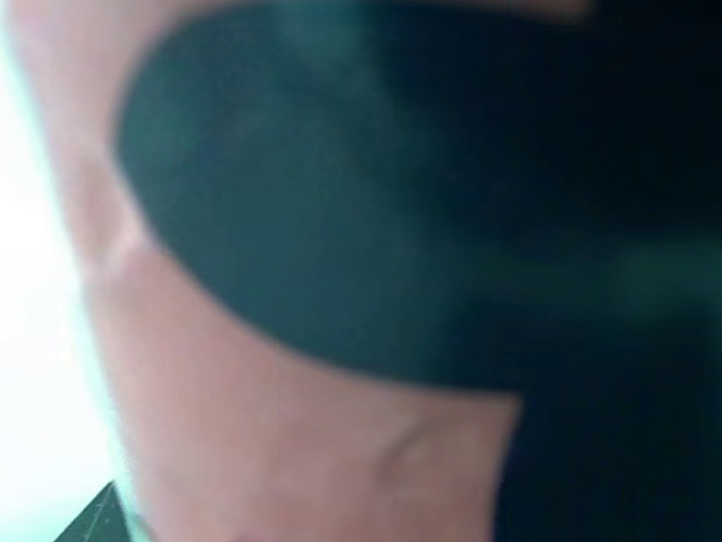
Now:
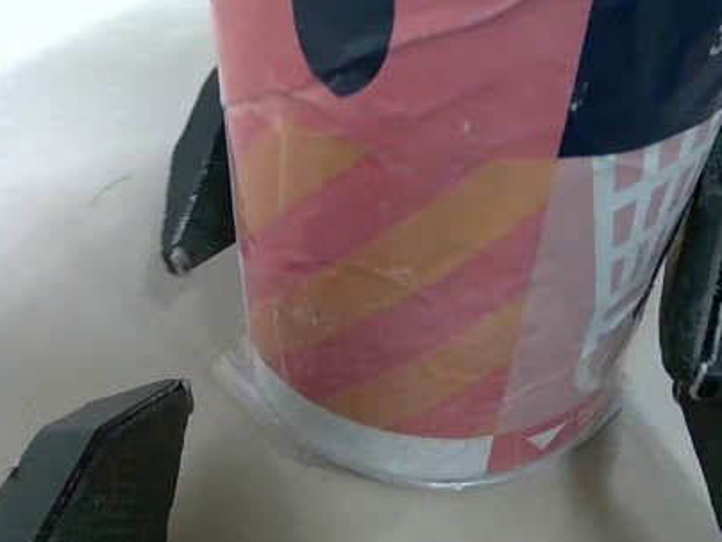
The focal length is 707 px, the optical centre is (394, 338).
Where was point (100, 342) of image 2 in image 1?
out of view
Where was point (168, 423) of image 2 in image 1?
on the gripper
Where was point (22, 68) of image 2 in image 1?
out of view
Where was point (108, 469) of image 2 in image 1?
on the gripper
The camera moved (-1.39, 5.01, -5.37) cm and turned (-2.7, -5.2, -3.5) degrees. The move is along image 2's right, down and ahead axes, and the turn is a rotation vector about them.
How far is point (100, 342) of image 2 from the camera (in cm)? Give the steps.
In image 1: out of view, so can't triangulate
Depth by eye ≈ 12.2 cm
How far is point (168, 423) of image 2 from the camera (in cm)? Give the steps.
In image 1: it moves with the camera, so can't triangulate
Depth by eye ≈ 9.5 cm
